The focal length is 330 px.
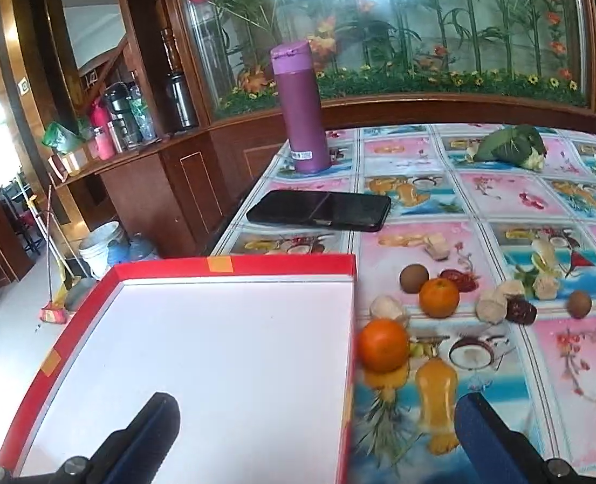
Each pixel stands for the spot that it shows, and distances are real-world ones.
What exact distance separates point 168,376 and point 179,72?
5.086 feet

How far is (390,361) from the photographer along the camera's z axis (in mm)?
195

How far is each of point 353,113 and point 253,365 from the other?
1.228 m

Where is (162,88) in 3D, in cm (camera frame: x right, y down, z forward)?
(-65.2, -76.8, 139.9)

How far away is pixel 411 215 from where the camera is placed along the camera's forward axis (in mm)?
372

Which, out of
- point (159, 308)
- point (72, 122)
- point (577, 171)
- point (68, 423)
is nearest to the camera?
point (68, 423)

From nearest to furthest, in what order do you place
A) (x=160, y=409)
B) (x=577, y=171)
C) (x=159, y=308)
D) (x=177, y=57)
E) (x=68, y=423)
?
(x=160, y=409), (x=68, y=423), (x=159, y=308), (x=577, y=171), (x=177, y=57)

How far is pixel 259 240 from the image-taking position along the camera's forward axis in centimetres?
38.8

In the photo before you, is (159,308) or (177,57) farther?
(177,57)

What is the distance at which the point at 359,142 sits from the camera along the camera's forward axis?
61.2cm

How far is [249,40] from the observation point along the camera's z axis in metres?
1.256

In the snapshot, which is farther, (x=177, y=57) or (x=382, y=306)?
(x=177, y=57)

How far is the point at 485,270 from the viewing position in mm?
271

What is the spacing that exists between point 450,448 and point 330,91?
1389 millimetres

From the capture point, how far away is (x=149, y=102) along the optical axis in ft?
4.529

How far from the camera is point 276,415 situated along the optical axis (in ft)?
0.618

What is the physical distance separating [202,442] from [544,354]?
24.8cm

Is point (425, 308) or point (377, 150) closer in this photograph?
point (425, 308)

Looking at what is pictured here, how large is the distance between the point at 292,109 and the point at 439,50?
1.063 meters

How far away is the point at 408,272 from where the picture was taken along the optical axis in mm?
264

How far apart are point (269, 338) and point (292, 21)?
1.366 metres

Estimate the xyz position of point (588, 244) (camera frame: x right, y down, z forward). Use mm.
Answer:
(323, -14, 267)

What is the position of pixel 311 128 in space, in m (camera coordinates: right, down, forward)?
(0.020, -0.183, 0.510)
